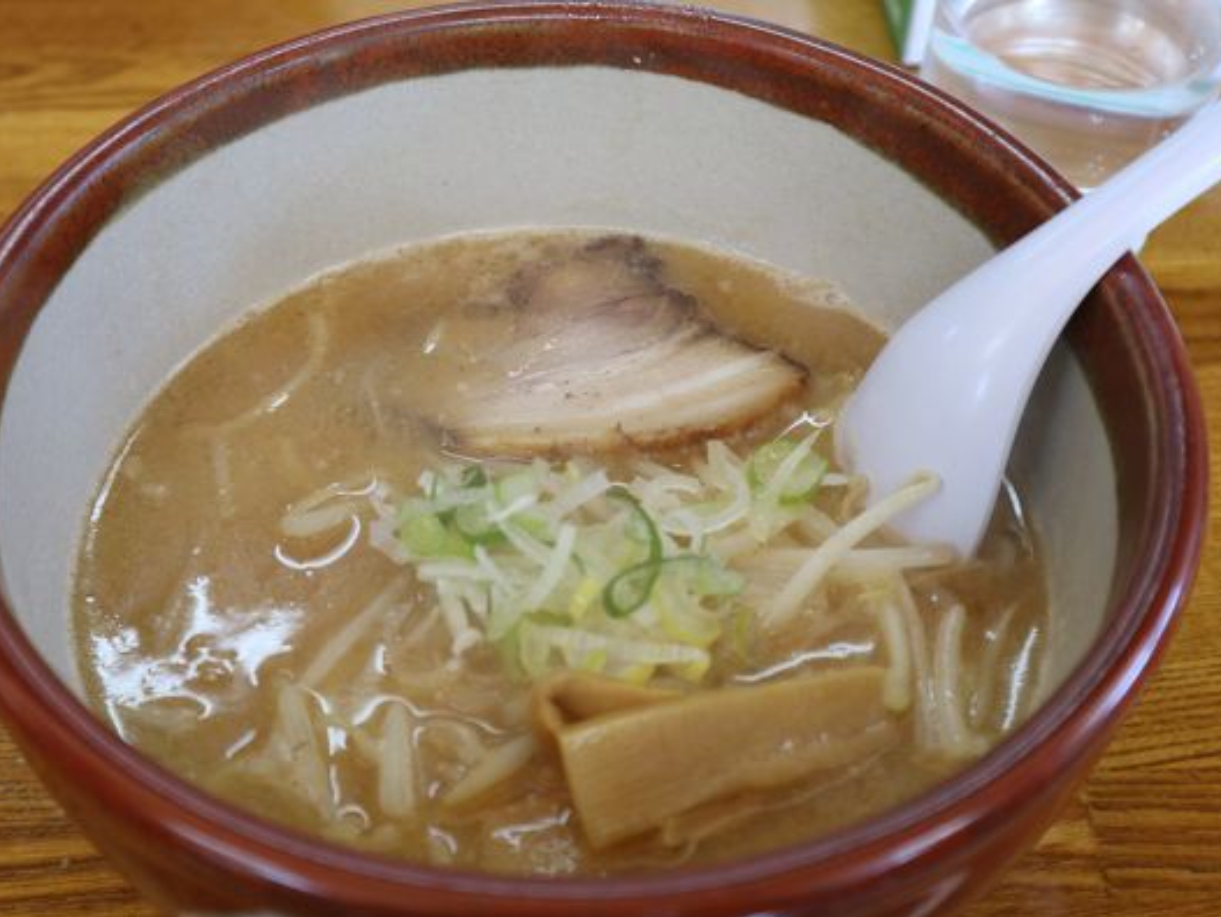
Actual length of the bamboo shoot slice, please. Judging from the image, the bamboo shoot slice is about 4.6 cm long.
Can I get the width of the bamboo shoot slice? The real-world width of the bamboo shoot slice is close to 1.5 cm.
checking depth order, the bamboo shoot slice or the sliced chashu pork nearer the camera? Of the bamboo shoot slice and the sliced chashu pork, nearest the camera position is the bamboo shoot slice.
